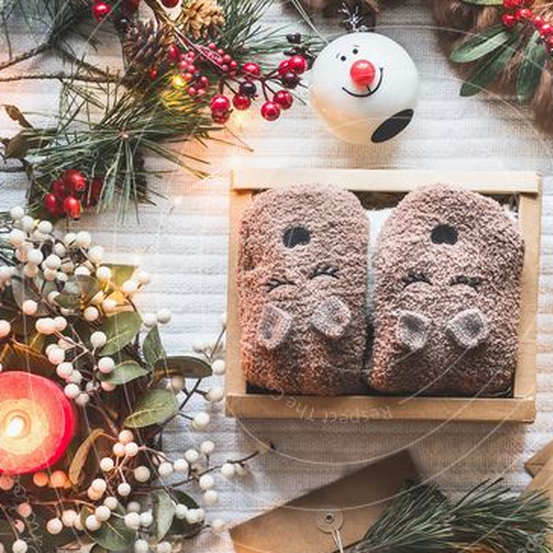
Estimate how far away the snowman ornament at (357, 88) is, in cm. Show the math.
Endpoints: (363, 31), (363, 144)
Actual size: about 8.6 cm
Size in pixels = 144 - 31 = 113 px
Focal length: about 1020 px
Depth = focal length * actual size / size in pixels = 1020 * 8.6 / 113 = 77.6 cm
